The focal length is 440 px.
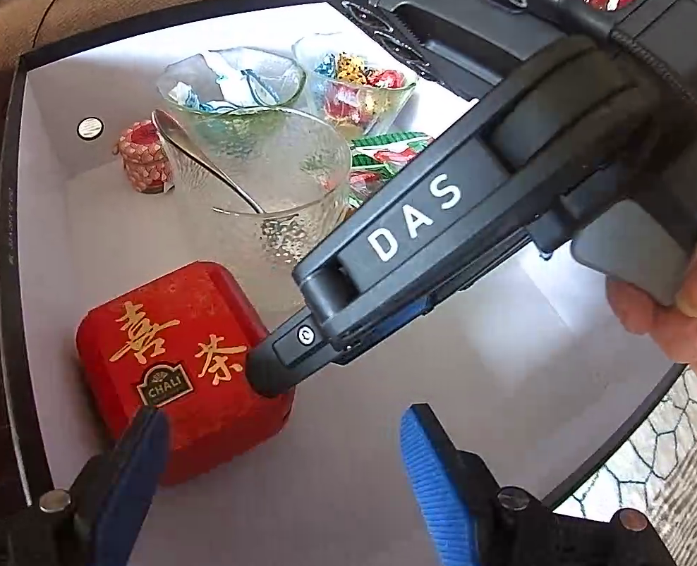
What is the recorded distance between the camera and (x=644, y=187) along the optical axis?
0.072m

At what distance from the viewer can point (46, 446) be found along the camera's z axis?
0.306ft

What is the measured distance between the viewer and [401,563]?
0.177 meters

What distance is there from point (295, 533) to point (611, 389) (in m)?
0.214

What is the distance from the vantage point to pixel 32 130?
196 mm

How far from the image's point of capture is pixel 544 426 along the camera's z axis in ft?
0.749

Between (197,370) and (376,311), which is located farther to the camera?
(197,370)

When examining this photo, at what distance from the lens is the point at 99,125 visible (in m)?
0.270

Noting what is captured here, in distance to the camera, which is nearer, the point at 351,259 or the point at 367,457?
the point at 351,259

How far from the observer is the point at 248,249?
26.0cm

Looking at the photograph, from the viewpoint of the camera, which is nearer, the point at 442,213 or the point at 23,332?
the point at 442,213

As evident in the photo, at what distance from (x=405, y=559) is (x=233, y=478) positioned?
0.307 ft

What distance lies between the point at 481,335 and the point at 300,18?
0.859 feet

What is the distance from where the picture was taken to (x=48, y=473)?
87mm

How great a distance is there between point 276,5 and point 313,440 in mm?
295

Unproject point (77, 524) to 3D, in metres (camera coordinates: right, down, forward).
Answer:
(-0.048, 0.044, 0.059)

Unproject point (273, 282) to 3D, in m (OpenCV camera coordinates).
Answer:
(-0.044, 0.000, 0.253)

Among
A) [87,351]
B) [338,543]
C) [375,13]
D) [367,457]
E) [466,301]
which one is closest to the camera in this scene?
[375,13]

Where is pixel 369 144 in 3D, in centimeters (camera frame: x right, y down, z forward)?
(1.7, -10.1, 30.8)

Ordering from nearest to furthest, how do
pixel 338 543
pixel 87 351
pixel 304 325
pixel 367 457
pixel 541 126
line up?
pixel 541 126 → pixel 304 325 → pixel 87 351 → pixel 338 543 → pixel 367 457

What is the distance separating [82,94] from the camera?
0.243m

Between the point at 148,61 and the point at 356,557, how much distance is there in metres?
0.329

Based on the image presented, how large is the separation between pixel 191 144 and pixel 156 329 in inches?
4.33
